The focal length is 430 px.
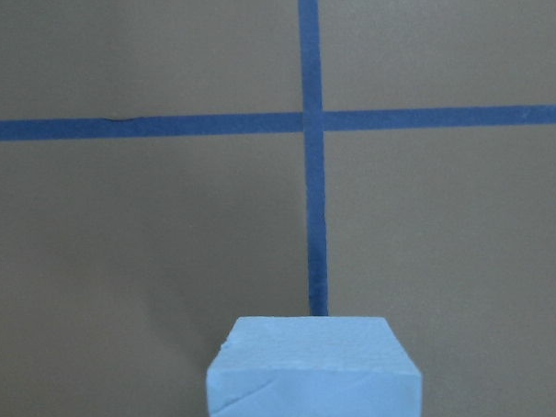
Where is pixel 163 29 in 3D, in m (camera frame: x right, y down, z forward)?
(-0.050, -0.078, 0.186)

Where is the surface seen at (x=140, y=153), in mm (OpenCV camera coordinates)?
(-61, -24, 190)

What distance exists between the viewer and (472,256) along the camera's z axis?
19.9cm

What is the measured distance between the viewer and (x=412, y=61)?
0.622 feet

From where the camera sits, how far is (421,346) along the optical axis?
20.1cm

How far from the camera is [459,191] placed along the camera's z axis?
0.20 metres

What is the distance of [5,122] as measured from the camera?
0.625 ft

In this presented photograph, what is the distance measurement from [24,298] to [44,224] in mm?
35

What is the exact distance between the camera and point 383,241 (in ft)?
0.64

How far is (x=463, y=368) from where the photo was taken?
20.2 centimetres

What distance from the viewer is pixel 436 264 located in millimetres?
198

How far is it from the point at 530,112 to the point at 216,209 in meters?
0.15

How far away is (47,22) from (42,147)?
0.178ft

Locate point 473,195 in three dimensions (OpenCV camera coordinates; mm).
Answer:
(90, -6, 196)

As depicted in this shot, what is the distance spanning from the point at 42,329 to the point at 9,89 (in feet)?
0.35

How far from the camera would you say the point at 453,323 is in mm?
201

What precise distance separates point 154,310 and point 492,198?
16.3 centimetres

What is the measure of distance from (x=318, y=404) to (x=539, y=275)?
0.460 ft
